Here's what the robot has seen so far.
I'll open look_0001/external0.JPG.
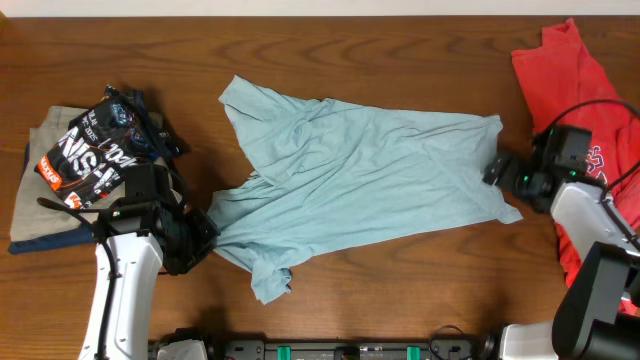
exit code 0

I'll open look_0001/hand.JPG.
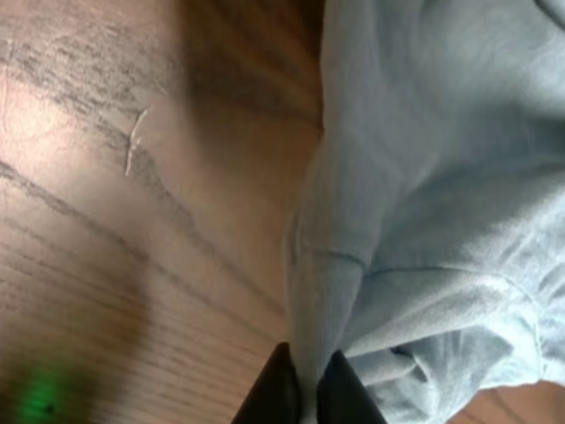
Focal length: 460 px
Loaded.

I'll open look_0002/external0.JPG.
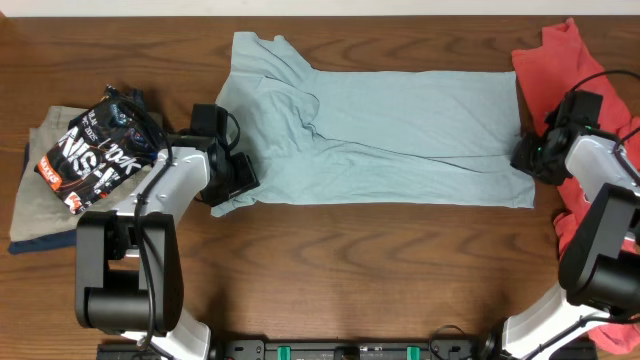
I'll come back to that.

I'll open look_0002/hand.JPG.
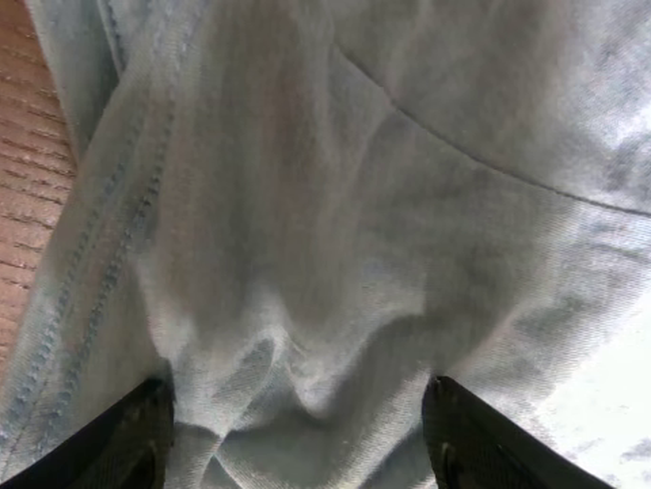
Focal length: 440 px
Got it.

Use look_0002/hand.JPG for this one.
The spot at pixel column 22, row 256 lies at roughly 0.088 m from the camera.
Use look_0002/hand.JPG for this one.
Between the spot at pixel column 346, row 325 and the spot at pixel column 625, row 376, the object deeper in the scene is the spot at pixel column 625, row 376.
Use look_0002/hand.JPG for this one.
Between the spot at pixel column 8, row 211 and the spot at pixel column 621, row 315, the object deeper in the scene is the spot at pixel column 621, row 315.
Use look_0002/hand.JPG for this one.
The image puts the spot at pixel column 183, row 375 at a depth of 0.094 m.
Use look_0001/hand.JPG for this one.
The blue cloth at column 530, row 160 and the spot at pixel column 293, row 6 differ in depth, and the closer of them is the spot at pixel column 293, row 6.
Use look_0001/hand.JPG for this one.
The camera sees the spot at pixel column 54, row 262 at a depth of 0.162 m.
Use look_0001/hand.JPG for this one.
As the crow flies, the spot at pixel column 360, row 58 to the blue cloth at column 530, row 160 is 0.083 m.
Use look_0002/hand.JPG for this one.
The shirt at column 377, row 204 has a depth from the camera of 0.090 m.
